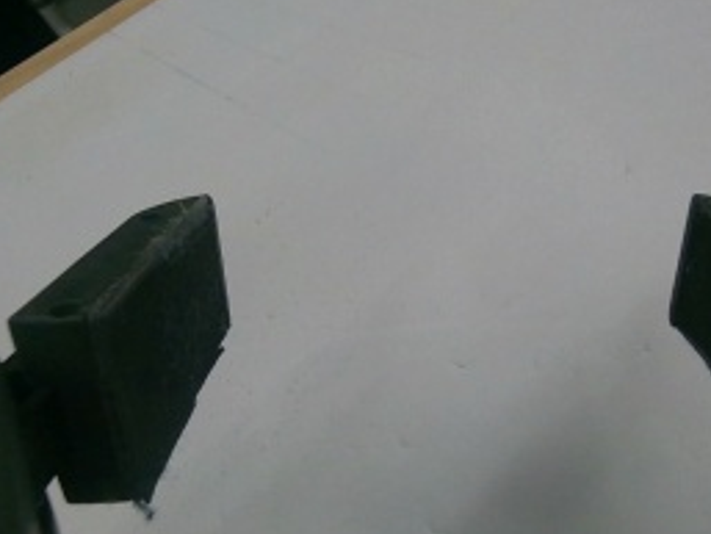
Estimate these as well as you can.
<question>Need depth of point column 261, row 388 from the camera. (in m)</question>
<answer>Approximately 0.169 m.</answer>
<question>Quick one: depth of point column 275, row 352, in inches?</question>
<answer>The depth is 6.9 in.</answer>
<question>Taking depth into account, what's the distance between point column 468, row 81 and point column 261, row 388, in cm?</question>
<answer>Roughly 13.7 cm.</answer>
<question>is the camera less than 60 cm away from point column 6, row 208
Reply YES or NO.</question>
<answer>YES</answer>
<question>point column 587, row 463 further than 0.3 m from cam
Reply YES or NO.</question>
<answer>NO</answer>
